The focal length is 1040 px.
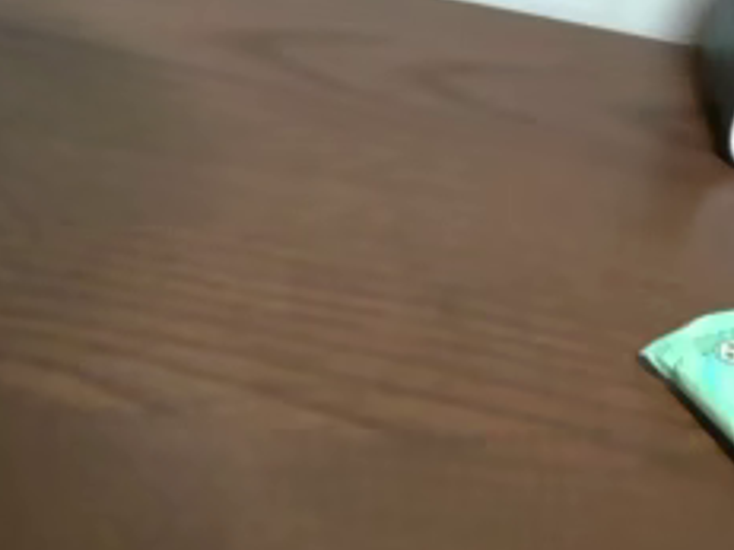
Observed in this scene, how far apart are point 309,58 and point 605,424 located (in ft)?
0.793

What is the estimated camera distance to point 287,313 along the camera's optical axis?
351 millimetres

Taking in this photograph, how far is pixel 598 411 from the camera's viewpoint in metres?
0.338

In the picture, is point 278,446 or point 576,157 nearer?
point 278,446

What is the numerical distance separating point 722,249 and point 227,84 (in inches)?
8.82

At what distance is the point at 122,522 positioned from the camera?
0.274 meters

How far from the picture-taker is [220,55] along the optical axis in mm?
482

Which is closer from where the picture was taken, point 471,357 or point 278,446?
point 278,446

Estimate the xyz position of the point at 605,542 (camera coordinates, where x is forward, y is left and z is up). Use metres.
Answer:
(0.293, -0.071, -0.078)

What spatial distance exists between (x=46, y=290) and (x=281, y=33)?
0.215 m

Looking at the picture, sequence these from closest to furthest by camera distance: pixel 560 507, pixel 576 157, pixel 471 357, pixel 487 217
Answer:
1. pixel 560 507
2. pixel 471 357
3. pixel 487 217
4. pixel 576 157

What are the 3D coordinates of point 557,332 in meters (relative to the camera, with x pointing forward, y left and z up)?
(0.367, -0.069, -0.021)

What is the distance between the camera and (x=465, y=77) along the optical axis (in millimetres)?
509

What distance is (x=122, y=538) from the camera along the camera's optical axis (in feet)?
0.886

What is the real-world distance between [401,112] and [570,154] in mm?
78

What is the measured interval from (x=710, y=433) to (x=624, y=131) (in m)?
0.199

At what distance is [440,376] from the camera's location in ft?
1.111

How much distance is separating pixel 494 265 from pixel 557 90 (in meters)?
0.160

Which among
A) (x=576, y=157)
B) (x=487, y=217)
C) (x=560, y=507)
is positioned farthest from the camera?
(x=576, y=157)

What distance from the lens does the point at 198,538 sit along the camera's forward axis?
0.273m

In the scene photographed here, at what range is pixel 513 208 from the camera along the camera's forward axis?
427 millimetres

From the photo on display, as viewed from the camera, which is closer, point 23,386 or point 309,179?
point 23,386

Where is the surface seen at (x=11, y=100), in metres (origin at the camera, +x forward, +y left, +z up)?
(0.426, 0.135, 0.066)
